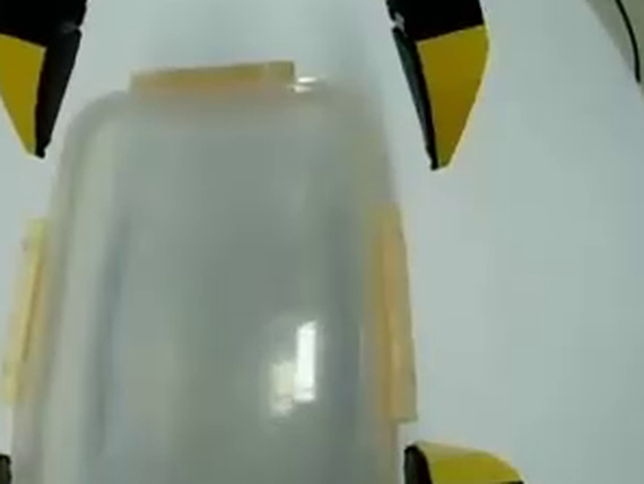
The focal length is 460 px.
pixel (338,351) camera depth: 19 centimeters
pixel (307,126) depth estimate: 23 centimeters
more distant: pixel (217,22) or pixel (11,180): pixel (217,22)
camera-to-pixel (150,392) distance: 17 centimeters
